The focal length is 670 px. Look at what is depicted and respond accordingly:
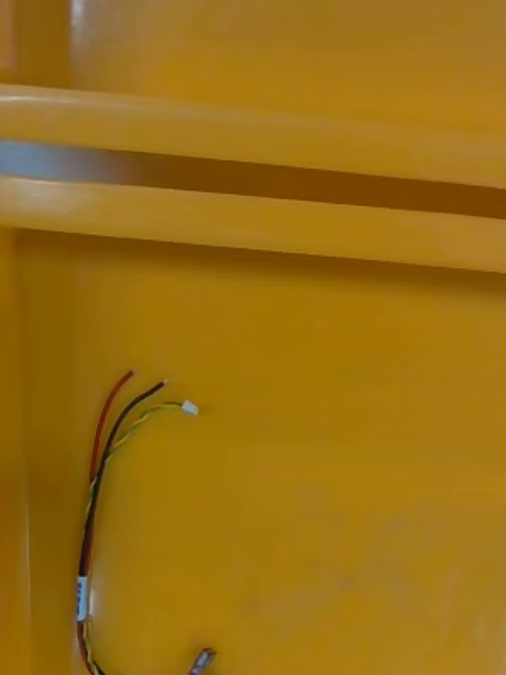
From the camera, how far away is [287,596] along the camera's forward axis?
29.0 centimetres

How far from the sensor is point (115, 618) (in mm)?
302

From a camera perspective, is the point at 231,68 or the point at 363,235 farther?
the point at 231,68

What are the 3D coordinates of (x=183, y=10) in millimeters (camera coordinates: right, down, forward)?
(-24, -115, 247)

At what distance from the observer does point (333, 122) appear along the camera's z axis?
189 mm

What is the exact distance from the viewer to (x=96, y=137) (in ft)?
0.644

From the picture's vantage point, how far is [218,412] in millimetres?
276

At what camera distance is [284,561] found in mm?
287

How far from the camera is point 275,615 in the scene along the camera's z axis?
293mm

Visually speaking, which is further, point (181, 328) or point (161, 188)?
point (181, 328)

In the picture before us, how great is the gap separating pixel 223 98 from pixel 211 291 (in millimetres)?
71

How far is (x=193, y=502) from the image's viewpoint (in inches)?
11.25

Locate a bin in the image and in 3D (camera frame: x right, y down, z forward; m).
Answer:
(360, 532), at (0.046, 0.084, 0.280)

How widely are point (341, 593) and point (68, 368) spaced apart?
153 mm

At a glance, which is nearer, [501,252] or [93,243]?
[501,252]

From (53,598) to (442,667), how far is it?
0.600 feet

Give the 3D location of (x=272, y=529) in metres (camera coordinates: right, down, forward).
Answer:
(0.008, 0.083, 0.284)

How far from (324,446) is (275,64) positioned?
14.7 centimetres
